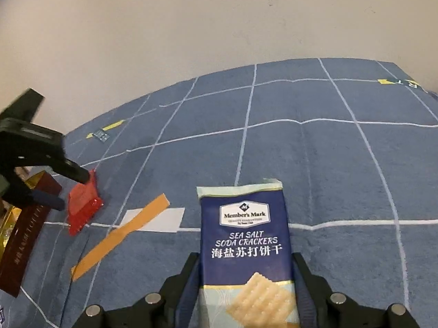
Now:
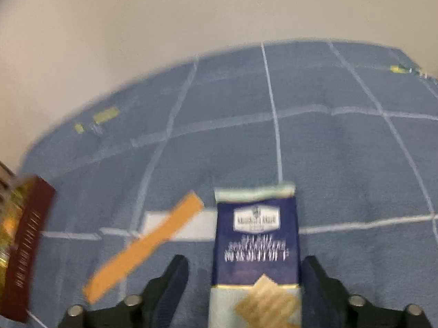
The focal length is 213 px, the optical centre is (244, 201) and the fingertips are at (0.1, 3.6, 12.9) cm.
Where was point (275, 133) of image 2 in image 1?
[242, 141]
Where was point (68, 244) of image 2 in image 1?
[63, 231]
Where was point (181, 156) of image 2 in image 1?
[163, 161]
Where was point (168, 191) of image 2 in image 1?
[147, 191]
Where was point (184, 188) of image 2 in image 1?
[159, 188]
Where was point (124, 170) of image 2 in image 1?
[117, 171]
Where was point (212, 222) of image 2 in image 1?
[177, 219]
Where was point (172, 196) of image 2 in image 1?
[148, 195]
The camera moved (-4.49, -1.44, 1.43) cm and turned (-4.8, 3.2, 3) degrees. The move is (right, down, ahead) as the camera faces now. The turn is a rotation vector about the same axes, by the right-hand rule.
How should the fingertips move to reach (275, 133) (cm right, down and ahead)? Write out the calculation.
In image 1: (242, 141)
Lens distortion: small
With the camera's turn undone = (242, 141) rotated by (4.8, -3.2, -3) degrees = (226, 122)
Parallax in x = 226 - 275 = -49 px
Pixels from centre = 226 - 244 = -18 px
Depth = (focal length * move right - pixels from centre * move ahead) / parallax = (213 * (-4.49) - (-18) * 1.43) / (-49) = (-956.37 - (-25.74)) / (-49) = -930.63 / (-49) = 19.0 cm
Right of the camera ≈ 3.0 cm
Down from the camera ≈ -6.3 cm
From the fingertips = (right, down, depth) - fingertips = (3.0, -6.3, 19.0) - (0.1, 3.6, 12.9) = (2.9, -9.9, 6.1) cm
Between the fingers? no
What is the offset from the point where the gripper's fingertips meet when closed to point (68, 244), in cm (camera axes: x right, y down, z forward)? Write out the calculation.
In image 1: (63, 231)
Lens distortion: too large to triangulate
Depth ≈ 18.2 cm
Right of the camera ≈ -20.7 cm
Down from the camera ≈ 5.1 cm
From the fingertips = (right, down, depth) - fingertips = (-20.7, 5.1, 18.2) - (0.1, 3.6, 12.9) = (-20.8, 1.5, 5.3) cm
Between the fingers? no
